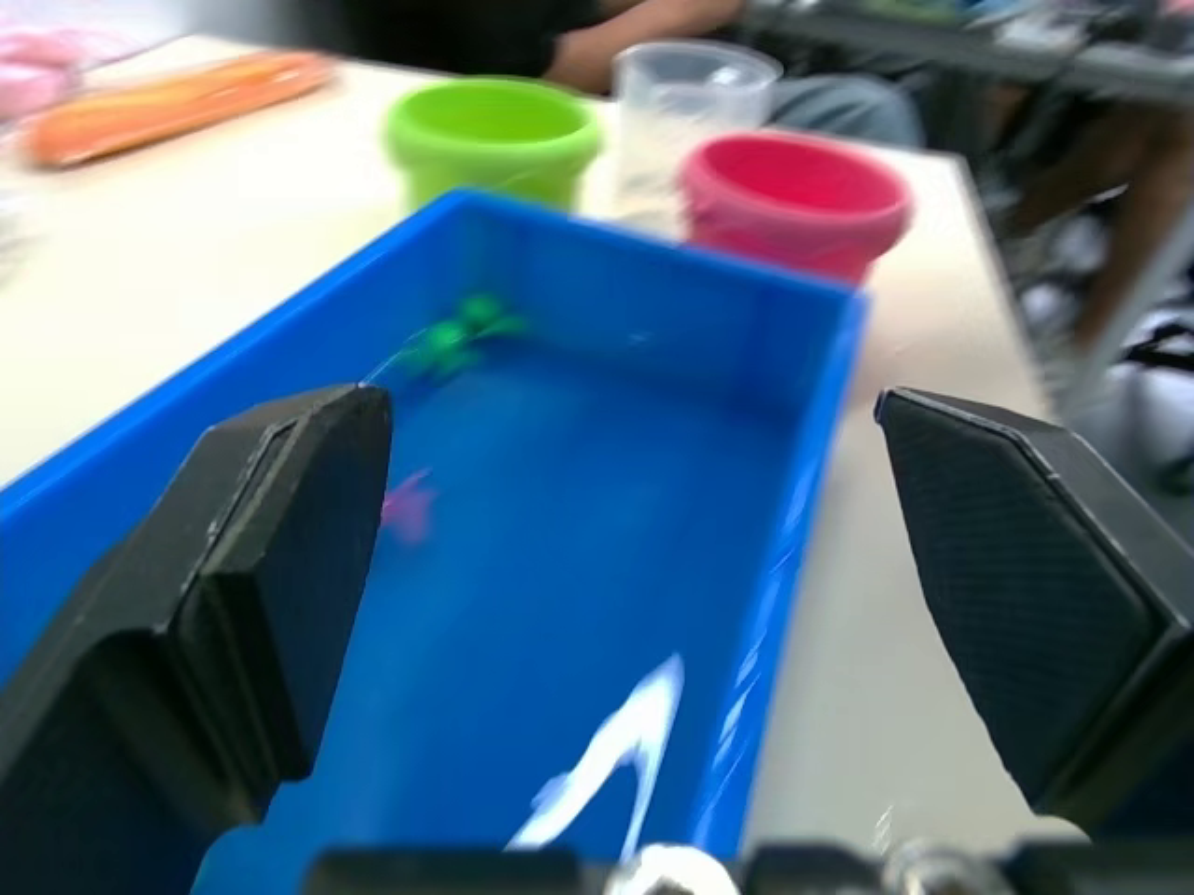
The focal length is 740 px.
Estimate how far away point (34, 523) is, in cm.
18.0
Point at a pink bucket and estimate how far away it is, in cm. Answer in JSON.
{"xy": [851, 196], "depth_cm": 39.8}
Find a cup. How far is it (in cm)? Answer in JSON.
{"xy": [685, 92], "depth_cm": 42.9}
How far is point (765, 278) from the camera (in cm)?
30.2
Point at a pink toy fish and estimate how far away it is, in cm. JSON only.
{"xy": [407, 502], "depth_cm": 27.8}
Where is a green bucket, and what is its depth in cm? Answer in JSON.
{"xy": [450, 116], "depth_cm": 41.7}
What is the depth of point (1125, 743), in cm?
6.1
